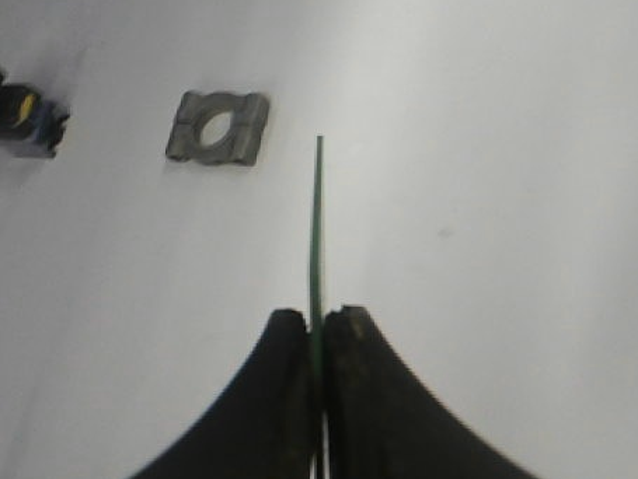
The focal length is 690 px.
How far into the scene is the surface at column 335, row 107, counting from the camera?
(a) 16.5 cm
(b) 35.1 cm
Answer:
b
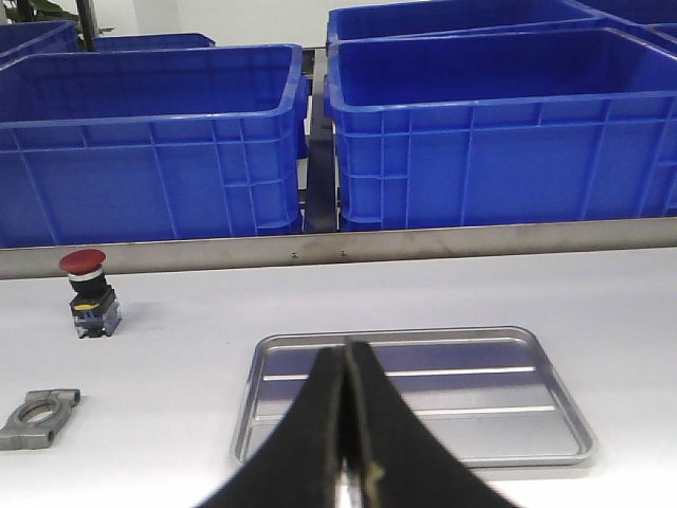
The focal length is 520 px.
How far into the scene is the surface at column 214, row 427, counting from the camera?
(a) 37.6 cm
(b) 57.1 cm
Answer:
a
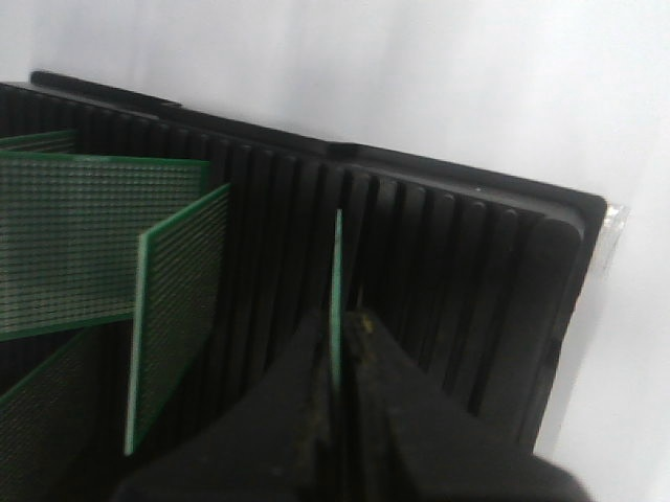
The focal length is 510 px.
How far into the scene is the surface at column 162, row 97, counting from the camera?
(a) 5.8 cm
(b) 48.6 cm
(c) 24.0 cm
(d) 11.8 cm
Answer:
c
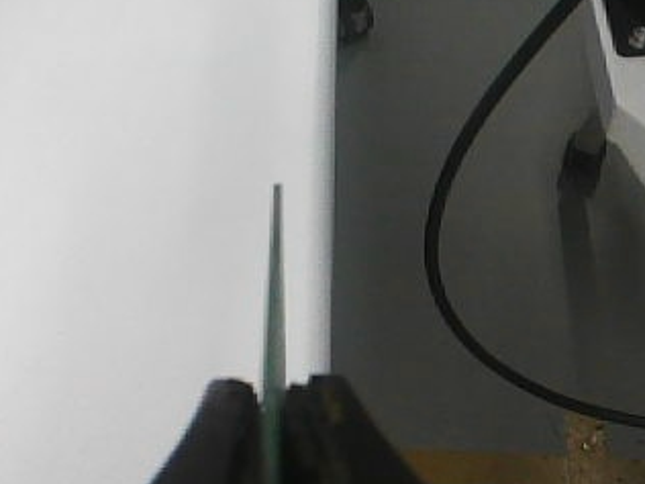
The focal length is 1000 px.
How far into the scene is the surface at column 388, row 244, counting from the camera?
(a) 126.7 cm
(b) 553.0 cm
(c) 264.7 cm
Answer:
a
